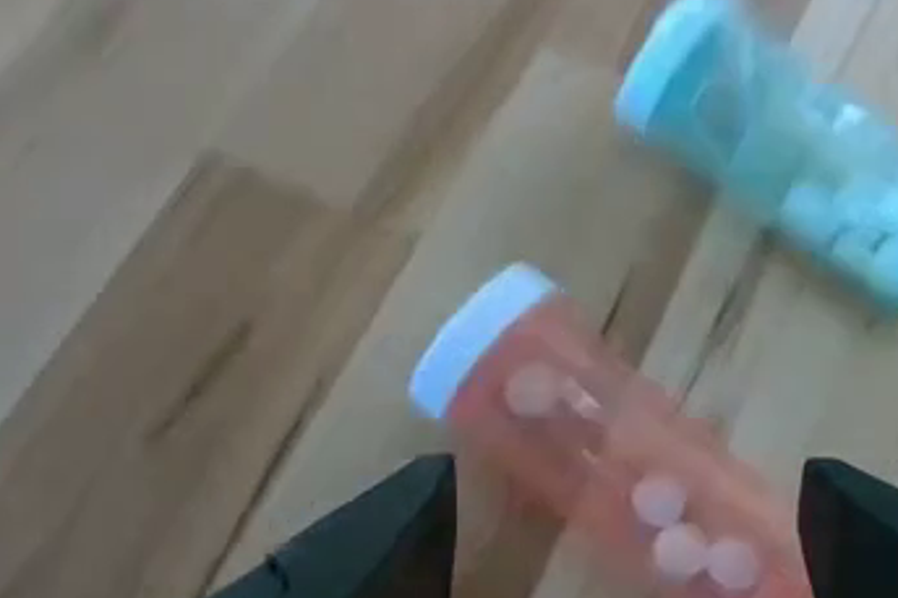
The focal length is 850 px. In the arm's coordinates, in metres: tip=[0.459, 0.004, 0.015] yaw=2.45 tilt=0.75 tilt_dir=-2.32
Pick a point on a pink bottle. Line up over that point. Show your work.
Pink bottle: at (627, 502)
Where the gripper would land: (624, 536)
Gap right in the picture ≈ 0.000 m
Gap up in the picture ≈ 0.004 m
Picture right, in the arm's axes = (cos(yaw), sin(yaw)) = (cos(2.45), sin(2.45)) = (-0.770, 0.638)
Picture up, in the arm's axes = (-sin(yaw), cos(yaw)) = (-0.638, -0.770)
Move = gap right × picture right + gap up × picture up = 0.000 × (-0.770, 0.638) + 0.004 × (-0.638, -0.770) = (-0.003, -0.003) m
Goal = tip + move = (0.459, 0.004) + (-0.003, -0.003) = (0.456, 0.001) m
Length of the move = √((-0.003)² + (-0.003)²) = 0.004 m
Lined up before the move (within 0.02 m)? 0.004 < 0.02, so yes
